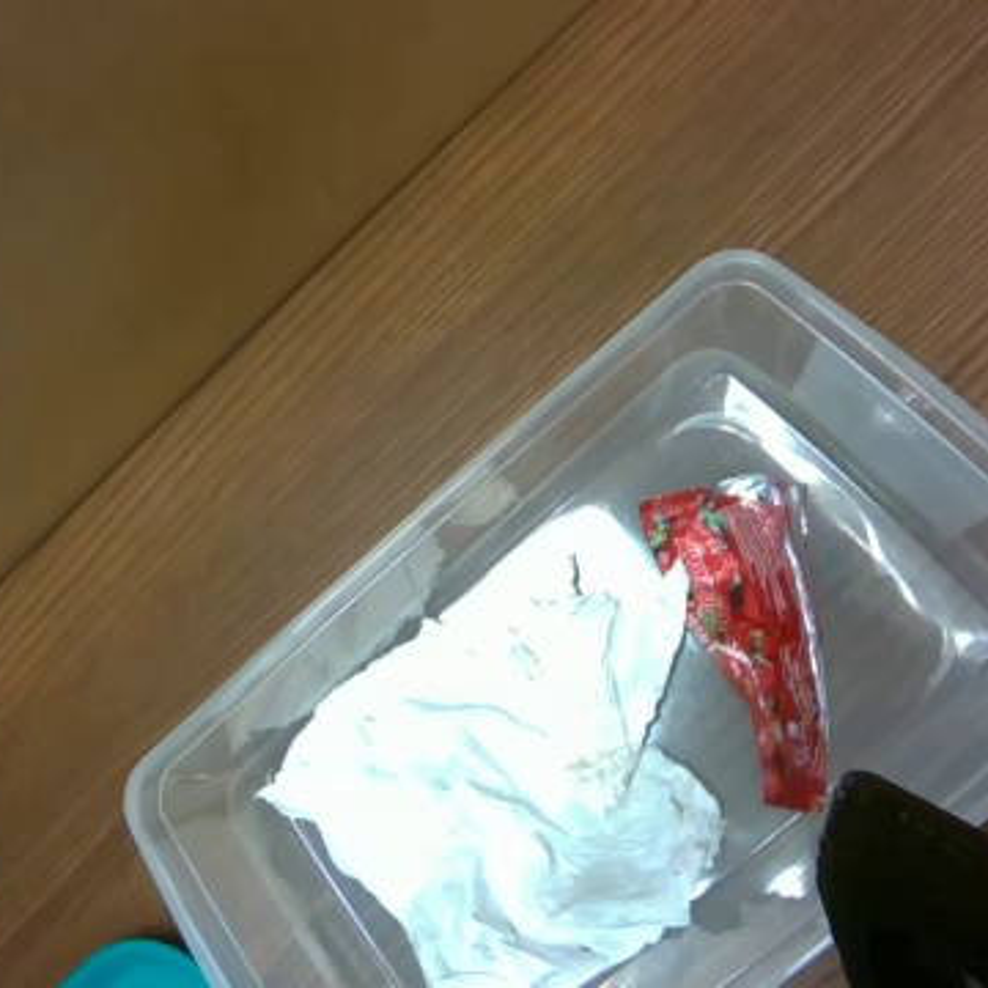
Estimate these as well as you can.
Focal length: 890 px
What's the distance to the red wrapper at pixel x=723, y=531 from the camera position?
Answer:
That's 0.370 meters.
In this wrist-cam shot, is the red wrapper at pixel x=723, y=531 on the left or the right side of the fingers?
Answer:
Right!
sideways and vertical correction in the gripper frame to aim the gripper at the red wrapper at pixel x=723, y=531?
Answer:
It's 0.136 meters right and 0.098 meters down in the gripper's frame.
